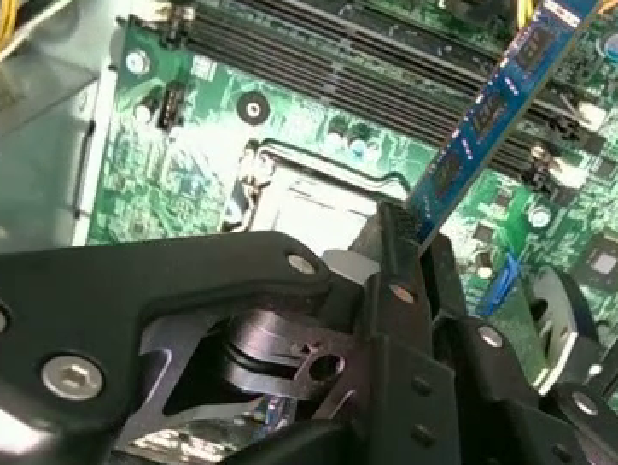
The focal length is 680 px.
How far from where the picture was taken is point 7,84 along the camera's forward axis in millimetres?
232

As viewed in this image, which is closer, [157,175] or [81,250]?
[81,250]

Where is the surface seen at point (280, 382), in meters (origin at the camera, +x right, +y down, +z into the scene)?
(-0.005, 0.026, 0.114)

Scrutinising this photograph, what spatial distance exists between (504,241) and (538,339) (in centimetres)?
5.8

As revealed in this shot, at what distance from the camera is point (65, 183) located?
0.882ft

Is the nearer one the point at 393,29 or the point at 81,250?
the point at 81,250

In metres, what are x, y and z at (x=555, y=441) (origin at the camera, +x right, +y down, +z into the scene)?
(0.036, 0.031, 0.095)

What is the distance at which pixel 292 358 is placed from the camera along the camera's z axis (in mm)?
115

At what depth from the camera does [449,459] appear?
0.267 ft

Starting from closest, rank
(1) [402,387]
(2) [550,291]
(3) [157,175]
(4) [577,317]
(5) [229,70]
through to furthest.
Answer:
(1) [402,387], (4) [577,317], (2) [550,291], (5) [229,70], (3) [157,175]

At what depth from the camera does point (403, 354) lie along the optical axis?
0.100 meters

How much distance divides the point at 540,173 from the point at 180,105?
0.131m

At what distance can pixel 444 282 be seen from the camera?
0.145 m

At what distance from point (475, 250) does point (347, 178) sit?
0.058 m

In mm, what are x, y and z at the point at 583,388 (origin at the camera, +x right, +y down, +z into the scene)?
(53, 30, 125)

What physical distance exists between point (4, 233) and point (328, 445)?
17.5cm

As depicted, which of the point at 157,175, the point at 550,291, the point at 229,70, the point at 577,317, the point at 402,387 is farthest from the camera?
the point at 157,175

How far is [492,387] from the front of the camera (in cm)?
11.0

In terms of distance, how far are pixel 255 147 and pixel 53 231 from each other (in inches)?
3.43

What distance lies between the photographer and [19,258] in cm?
8.7

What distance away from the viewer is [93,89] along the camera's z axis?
26.3cm

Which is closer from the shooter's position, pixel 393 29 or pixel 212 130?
pixel 393 29

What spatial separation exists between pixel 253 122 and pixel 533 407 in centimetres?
17.0
